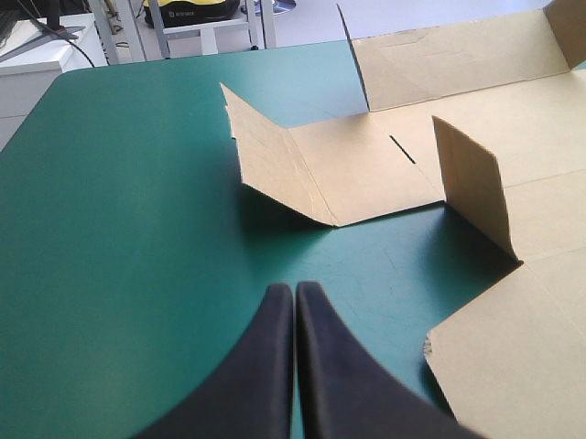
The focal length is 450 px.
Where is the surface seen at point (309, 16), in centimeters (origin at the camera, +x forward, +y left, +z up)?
(276.0, -11.9, 109.5)

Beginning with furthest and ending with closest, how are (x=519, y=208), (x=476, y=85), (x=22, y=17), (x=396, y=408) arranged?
(x=22, y=17)
(x=476, y=85)
(x=519, y=208)
(x=396, y=408)

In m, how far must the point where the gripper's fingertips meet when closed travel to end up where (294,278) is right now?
0.237

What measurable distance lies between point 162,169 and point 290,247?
19.0 cm

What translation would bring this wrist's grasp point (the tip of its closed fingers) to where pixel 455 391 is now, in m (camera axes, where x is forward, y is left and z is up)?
(0.155, -0.098, -0.086)

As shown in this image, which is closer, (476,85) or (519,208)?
(519,208)

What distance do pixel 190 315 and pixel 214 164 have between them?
196 millimetres

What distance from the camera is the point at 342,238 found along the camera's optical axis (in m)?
0.384

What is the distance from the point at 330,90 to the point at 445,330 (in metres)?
0.376

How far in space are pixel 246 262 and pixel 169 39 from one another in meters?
2.647

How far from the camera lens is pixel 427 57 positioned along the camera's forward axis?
0.550 metres

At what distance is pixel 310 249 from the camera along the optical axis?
1.238ft

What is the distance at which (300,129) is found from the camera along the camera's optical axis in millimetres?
527

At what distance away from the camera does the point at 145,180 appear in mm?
476

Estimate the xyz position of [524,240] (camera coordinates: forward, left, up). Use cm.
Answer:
(36.4, -18.7, -3.5)

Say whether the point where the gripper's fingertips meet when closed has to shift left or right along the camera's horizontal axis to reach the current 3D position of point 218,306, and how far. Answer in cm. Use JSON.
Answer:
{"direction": "left", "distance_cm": 5.5}

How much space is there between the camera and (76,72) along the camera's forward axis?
0.725m

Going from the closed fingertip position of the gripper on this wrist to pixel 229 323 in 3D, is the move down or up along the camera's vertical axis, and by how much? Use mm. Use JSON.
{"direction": "down", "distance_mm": 60}

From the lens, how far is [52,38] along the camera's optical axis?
1387 millimetres

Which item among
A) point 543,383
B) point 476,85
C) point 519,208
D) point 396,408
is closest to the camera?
point 396,408

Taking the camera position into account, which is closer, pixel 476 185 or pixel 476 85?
pixel 476 185

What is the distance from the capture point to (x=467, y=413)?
265 mm

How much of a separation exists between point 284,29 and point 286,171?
239.4 centimetres

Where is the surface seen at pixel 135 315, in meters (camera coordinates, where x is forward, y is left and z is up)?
(0.341, 0.115, -0.089)

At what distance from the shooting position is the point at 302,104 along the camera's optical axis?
22.61 inches

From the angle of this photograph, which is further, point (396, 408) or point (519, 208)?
point (519, 208)

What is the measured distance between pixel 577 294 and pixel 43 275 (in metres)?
0.412
